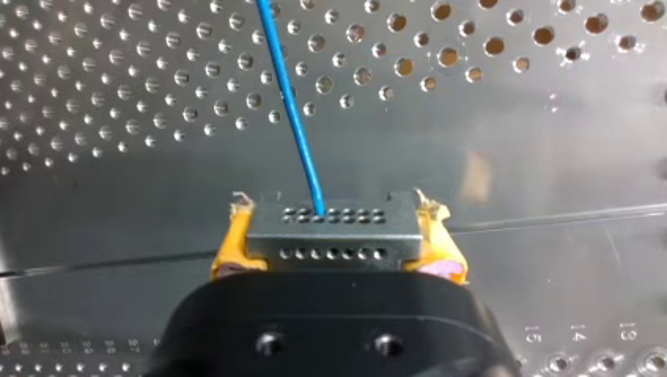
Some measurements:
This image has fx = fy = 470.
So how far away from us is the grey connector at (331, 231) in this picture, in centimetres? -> about 13.7 centimetres
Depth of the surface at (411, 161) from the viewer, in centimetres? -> about 25.0 centimetres
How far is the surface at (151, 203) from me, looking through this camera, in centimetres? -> about 30.8 centimetres
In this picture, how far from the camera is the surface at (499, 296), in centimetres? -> about 24.9 centimetres
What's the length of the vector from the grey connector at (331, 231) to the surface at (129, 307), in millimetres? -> about 246 millimetres
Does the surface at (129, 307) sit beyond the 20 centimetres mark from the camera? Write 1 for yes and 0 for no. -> 1
